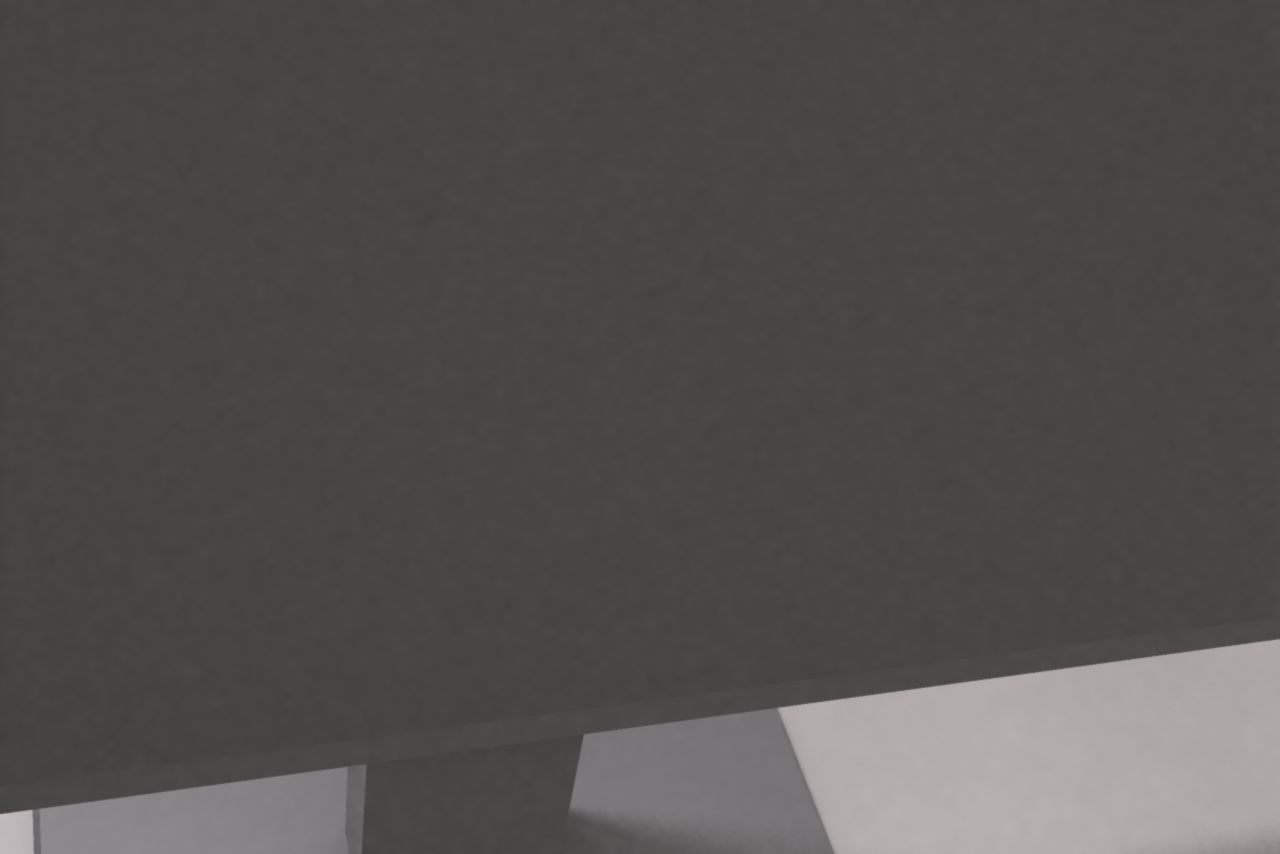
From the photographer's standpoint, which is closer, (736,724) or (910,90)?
(910,90)

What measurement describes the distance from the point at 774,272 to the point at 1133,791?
0.952ft

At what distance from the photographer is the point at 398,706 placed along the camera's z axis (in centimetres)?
39.7

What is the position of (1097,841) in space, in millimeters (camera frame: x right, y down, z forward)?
(140, 127, 533)

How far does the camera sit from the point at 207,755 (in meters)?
0.391

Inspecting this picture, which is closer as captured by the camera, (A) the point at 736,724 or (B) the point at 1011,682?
(A) the point at 736,724

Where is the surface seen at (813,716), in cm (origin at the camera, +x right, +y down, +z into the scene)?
(5.5, 9.2, 55.3)

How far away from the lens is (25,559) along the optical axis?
334 millimetres

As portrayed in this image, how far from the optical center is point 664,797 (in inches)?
20.11

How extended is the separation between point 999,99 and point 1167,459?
0.127 meters

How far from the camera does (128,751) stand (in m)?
0.383

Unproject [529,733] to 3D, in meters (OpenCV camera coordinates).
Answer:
(-0.026, 0.073, 0.419)

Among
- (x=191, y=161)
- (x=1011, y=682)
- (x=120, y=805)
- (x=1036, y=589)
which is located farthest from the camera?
(x=1011, y=682)

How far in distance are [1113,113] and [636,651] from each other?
0.163 metres

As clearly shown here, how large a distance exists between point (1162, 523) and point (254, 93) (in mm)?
253

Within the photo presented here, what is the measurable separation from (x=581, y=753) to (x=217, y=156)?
27.9cm

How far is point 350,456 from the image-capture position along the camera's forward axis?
1.108ft

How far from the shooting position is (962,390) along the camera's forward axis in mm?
372

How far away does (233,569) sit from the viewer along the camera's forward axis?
35.1 centimetres

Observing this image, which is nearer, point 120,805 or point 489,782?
point 489,782

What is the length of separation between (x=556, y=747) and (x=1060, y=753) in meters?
0.194

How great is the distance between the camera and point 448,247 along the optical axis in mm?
308

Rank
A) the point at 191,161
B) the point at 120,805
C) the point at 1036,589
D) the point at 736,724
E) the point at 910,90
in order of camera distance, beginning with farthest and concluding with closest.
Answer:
the point at 736,724 > the point at 120,805 > the point at 1036,589 > the point at 910,90 > the point at 191,161
